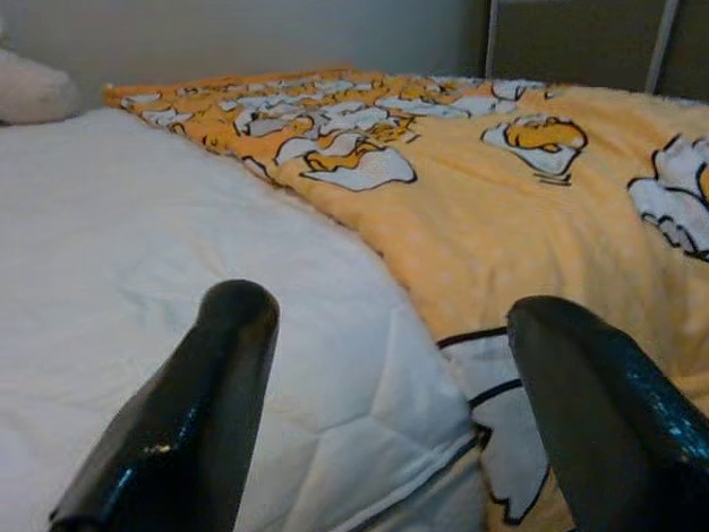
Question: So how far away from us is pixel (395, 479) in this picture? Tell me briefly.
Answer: Pixel (395, 479) lies at roughly 279 mm from the camera.

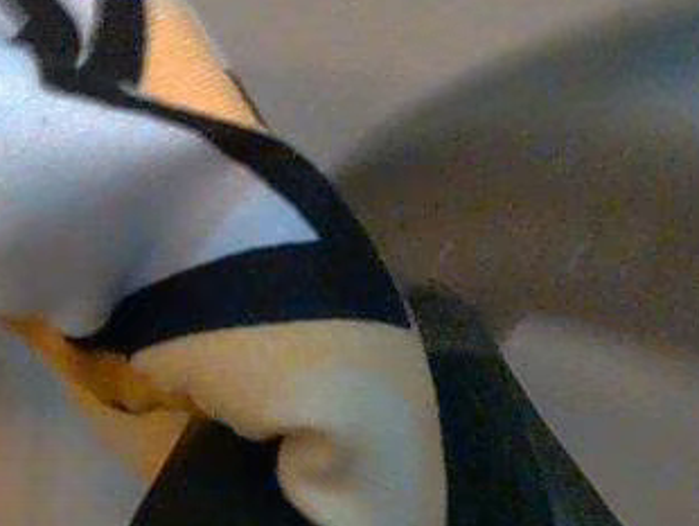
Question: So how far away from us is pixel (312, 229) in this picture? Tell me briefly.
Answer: Pixel (312, 229) lies at roughly 66 mm from the camera.

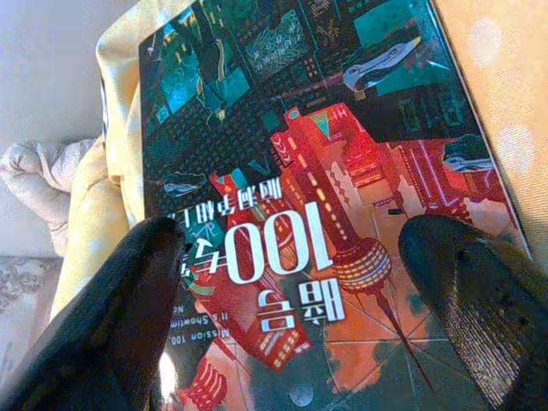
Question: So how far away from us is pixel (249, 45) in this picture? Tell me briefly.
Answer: Pixel (249, 45) lies at roughly 155 mm from the camera.

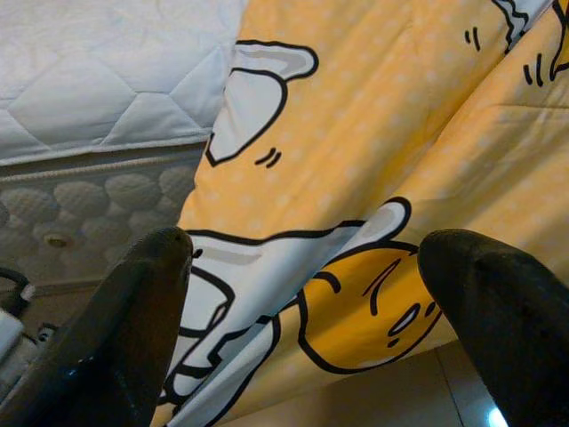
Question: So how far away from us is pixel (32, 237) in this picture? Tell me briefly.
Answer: Pixel (32, 237) lies at roughly 521 mm from the camera.

